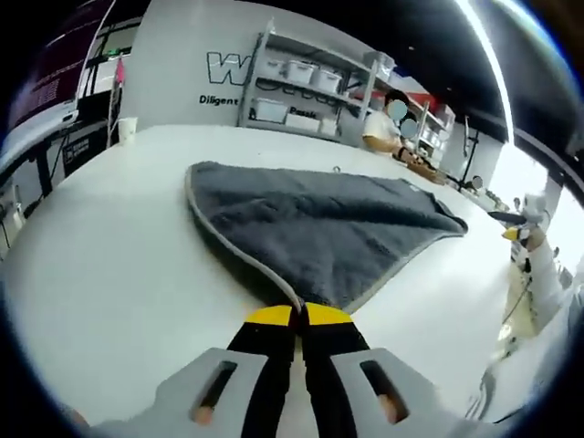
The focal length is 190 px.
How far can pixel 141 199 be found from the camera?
199mm

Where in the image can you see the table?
(109, 264)

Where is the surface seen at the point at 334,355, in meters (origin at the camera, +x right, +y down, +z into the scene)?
(0.015, 0.055, 0.063)

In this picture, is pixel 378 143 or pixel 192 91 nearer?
pixel 378 143

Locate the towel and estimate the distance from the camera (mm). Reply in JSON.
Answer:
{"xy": [315, 224], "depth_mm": 235}

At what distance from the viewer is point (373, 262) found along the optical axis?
195 mm

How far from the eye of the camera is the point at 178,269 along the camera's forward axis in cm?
13.4

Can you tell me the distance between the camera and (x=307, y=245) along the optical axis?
0.197 meters

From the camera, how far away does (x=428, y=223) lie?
32.4 cm

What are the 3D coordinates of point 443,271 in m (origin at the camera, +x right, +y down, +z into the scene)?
(0.216, 0.077, 0.216)

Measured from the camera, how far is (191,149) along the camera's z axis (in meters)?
0.427

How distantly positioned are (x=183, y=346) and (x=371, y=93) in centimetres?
387.1

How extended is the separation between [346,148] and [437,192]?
607 millimetres

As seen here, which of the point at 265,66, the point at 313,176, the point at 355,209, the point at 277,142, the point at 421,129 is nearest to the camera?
the point at 355,209

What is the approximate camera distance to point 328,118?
2.435 metres

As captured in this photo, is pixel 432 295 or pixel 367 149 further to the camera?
pixel 367 149

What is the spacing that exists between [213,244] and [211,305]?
0.224ft

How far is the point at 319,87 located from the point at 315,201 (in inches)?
88.99

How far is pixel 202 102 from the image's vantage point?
78.04 inches
